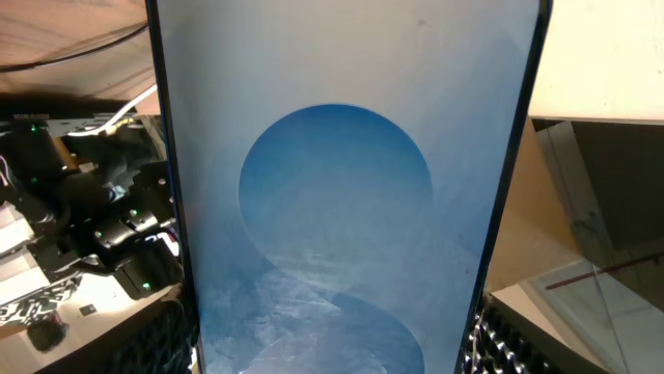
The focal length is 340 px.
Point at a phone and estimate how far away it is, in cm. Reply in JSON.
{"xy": [344, 103], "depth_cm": 7.1}
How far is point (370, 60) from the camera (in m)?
0.068
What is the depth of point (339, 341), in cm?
9.2
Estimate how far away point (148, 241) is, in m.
0.402
